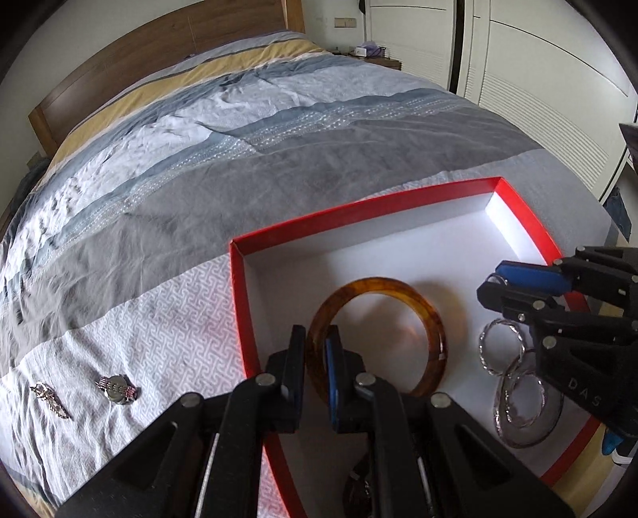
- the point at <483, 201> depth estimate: 15.8 centimeters.
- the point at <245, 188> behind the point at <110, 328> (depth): 6.7 centimeters.
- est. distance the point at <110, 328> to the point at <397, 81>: 65.9 centimeters.
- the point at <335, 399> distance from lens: 7.1 centimeters.
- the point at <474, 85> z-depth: 75.4 centimeters.
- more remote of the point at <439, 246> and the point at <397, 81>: The point at <397, 81>.
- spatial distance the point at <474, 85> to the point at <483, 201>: 121.5 centimeters.
